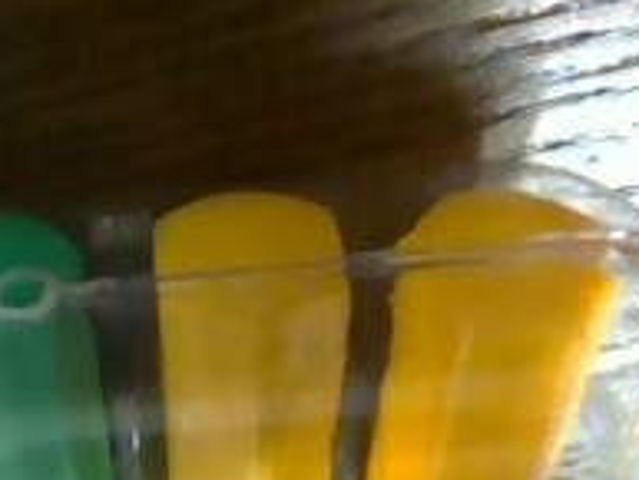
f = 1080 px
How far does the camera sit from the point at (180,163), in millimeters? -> around 68 millimeters
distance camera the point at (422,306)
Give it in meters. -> around 0.056 meters
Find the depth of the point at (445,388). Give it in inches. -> around 2.2 inches
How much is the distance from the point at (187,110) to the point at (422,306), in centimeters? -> around 2.0 centimeters
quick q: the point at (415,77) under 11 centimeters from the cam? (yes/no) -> yes
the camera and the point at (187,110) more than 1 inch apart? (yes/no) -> yes
